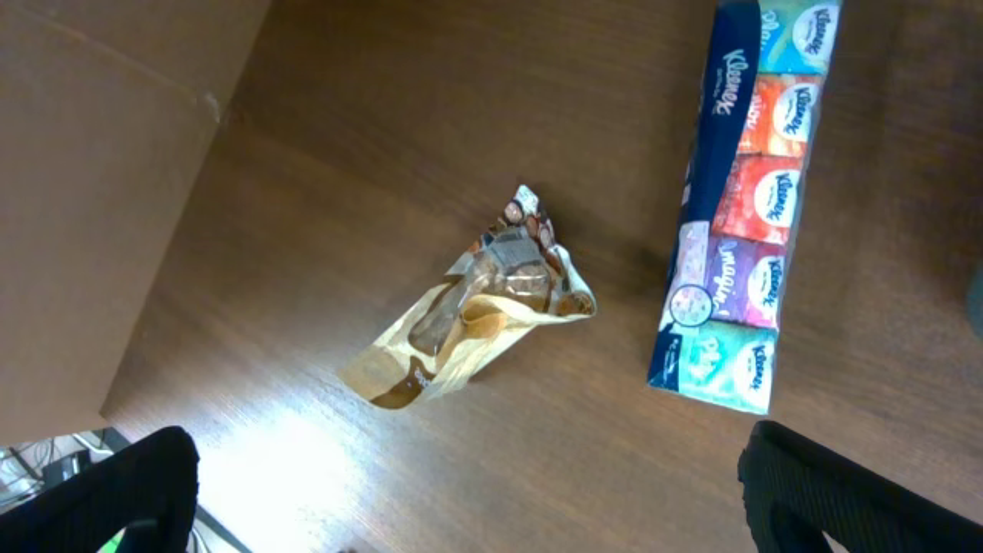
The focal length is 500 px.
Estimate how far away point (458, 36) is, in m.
0.462
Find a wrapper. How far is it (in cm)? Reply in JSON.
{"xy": [773, 37], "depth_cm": 31.7}
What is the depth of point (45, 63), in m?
0.407
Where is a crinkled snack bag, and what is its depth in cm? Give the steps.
Position in the image: (513, 289)
Opposite edges: (402, 408), (561, 246)
Span in pixels = sqrt((561 - 402)**2 + (408 - 246)**2) = 227 px
Real span ~ 17.3 cm
Distance from the camera = focal length * real span / span in pixels = 500 * 17.3 / 227 = 38.1 cm
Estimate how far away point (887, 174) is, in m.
0.338
